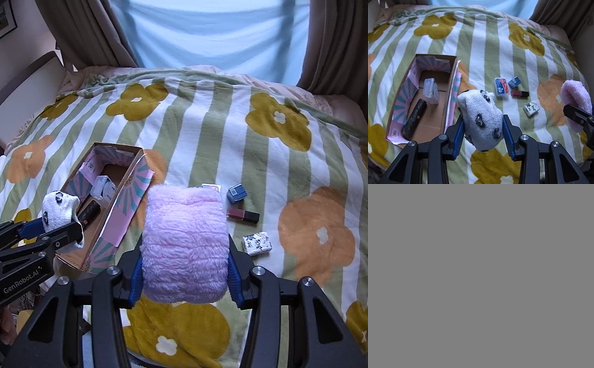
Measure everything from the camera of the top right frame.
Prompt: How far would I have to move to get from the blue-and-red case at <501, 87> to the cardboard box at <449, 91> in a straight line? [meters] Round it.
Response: 0.21

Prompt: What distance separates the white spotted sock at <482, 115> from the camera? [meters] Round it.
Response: 0.10

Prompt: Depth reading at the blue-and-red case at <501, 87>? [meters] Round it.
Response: 0.41

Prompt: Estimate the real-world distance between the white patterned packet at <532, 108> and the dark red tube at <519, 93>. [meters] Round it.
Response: 0.08

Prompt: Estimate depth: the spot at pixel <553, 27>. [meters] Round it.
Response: 0.67

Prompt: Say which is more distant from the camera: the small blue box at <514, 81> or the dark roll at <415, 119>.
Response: small blue box

